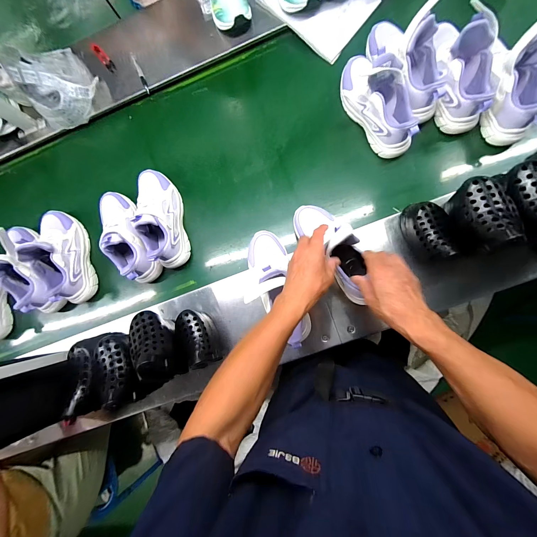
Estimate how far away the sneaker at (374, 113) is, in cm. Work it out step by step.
Edge pixels: (359, 55), (392, 158)
True size across the view: about 24.4 cm
Size in pixels = sqrt((392 - 359)^2 + (158 - 55)^2) = 108 px
Focal length: about 250 px
Depth = focal length * true size / size in pixels = 250 * 24.4 / 108 = 56.5 cm
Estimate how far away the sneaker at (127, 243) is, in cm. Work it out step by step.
Edge pixels: (105, 192), (145, 283)
True size across the view: about 24.6 cm
Size in pixels = sqrt((145 - 105)^2 + (283 - 192)^2) = 99 px
Depth = focal length * true size / size in pixels = 250 * 24.6 / 99 = 62.1 cm
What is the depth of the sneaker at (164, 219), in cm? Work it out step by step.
Edge pixels: (149, 169), (167, 268)
True size across the view: about 24.9 cm
Size in pixels = sqrt((167 - 149)^2 + (268 - 169)^2) = 101 px
Depth = focal length * true size / size in pixels = 250 * 24.9 / 101 = 61.6 cm
